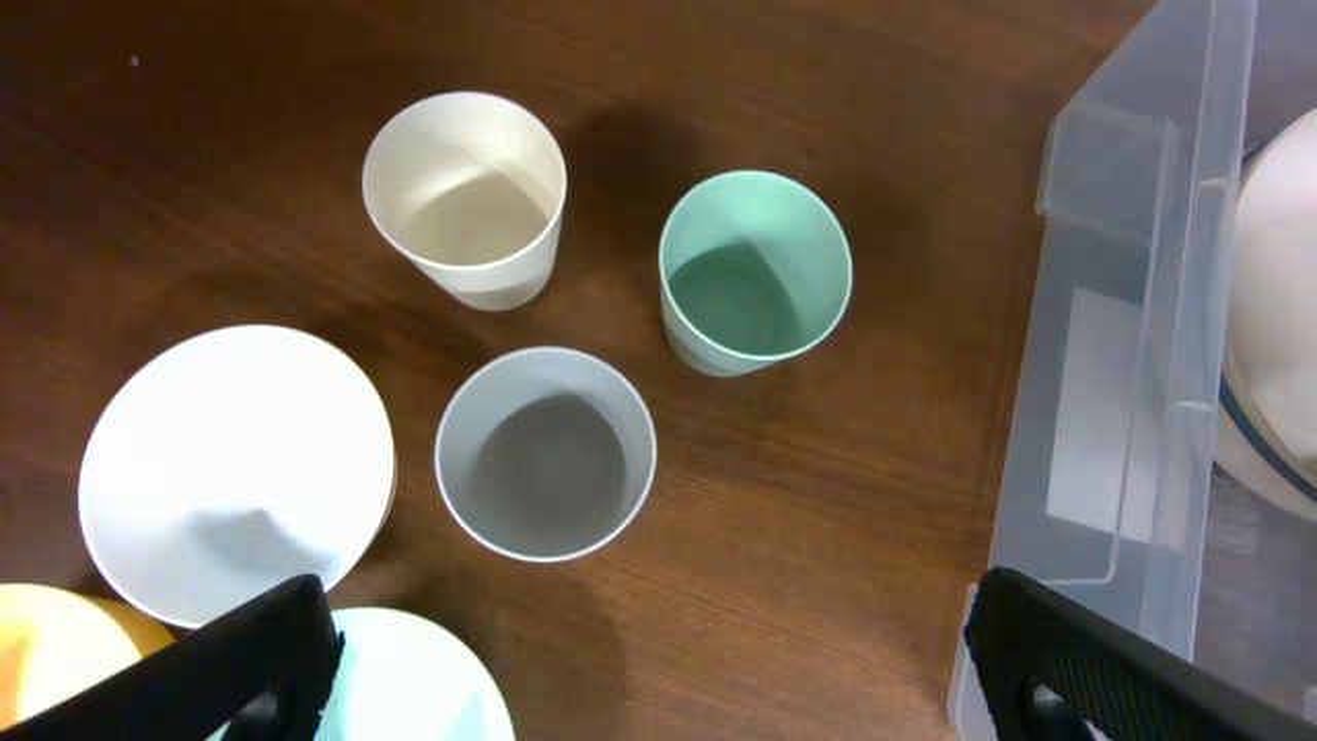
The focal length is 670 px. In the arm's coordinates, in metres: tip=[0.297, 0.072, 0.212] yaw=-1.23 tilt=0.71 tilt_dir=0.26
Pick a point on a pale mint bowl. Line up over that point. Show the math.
Pale mint bowl: pixel (412, 690)
Where the gripper would land: (624, 562)
Offset right in the picture ≈ -0.093 m
Offset up in the picture ≈ -0.055 m
Picture right, in the arm's axes = (cos(yaw), sin(yaw)) = (cos(-1.23), sin(-1.23)) = (0.334, -0.942)
Picture up, in the arm's axes = (-sin(yaw), cos(yaw)) = (0.942, 0.334)
Move = offset right × picture right + offset up × picture up = -0.093 × (0.334, -0.942) + (-0.055) × (0.942, 0.334) = (-0.083, 0.069) m
New position = tip + move = (0.297, 0.072) + (-0.083, 0.069) = (0.214, 0.141) m
Distance to move = √((-0.083)² + 0.069²) = 0.108 m
Lined up before moving (within 0.02 m)? 0.108 ≥ 0.02, so no
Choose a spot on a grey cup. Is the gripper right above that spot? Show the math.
Grey cup: pixel (548, 453)
Where the gripper would land: (624, 562)
Offset right in the picture ≈ -0.037 m
Offset up in the picture ≈ 0.050 m
Picture right, in the arm's axes = (cos(yaw), sin(yaw)) = (cos(-1.23), sin(-1.23)) = (0.334, -0.942)
Picture up, in the arm's axes = (-sin(yaw), cos(yaw)) = (0.942, 0.334)
Move = offset right × picture right + offset up × picture up = -0.037 × (0.334, -0.942) + 0.050 × (0.942, 0.334) = (0.035, 0.052) m
New position = tip + move = (0.297, 0.072) + (0.035, 0.052) = (0.332, 0.124) m
Distance to move = √(0.035² + 0.052²) = 0.063 m
Lined up (within 0.02 m)? 0.063 ≥ 0.02, so no
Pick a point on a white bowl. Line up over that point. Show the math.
White bowl: pixel (235, 474)
Where the gripper would land: (624, 562)
Offset right in the picture ≈ -0.180 m
Offset up in the picture ≈ 0.039 m
Picture right, in the arm's axes = (cos(yaw), sin(yaw)) = (cos(-1.23), sin(-1.23)) = (0.334, -0.942)
Picture up, in the arm's axes = (-sin(yaw), cos(yaw)) = (0.942, 0.334)
Move = offset right × picture right + offset up × picture up = -0.180 × (0.334, -0.942) + 0.039 × (0.942, 0.334) = (-0.023, 0.183) m
New position = tip + move = (0.297, 0.072) + (-0.023, 0.183) = (0.274, 0.255) m
Distance to move = √((-0.023)² + 0.183²) = 0.184 m
Lined up before moving (within 0.02 m)? 0.184 ≥ 0.02, so no
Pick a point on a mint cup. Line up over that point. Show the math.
Mint cup: pixel (756, 272)
Where the gripper would land: (624, 562)
Offset right in the picture ≈ 0.063 m
Offset up in the picture ≈ 0.142 m
Picture right, in the arm's axes = (cos(yaw), sin(yaw)) = (cos(-1.23), sin(-1.23)) = (0.334, -0.942)
Picture up, in the arm's axes = (-sin(yaw), cos(yaw)) = (0.942, 0.334)
Move = offset right × picture right + offset up × picture up = 0.063 × (0.334, -0.942) + 0.142 × (0.942, 0.334) = (0.155, -0.012) m
New position = tip + move = (0.297, 0.072) + (0.155, -0.012) = (0.452, 0.060) m
Distance to move = √(0.155² + (-0.012)²) = 0.155 m
Lined up before moving (within 0.02 m)? 0.155 ≥ 0.02, so no
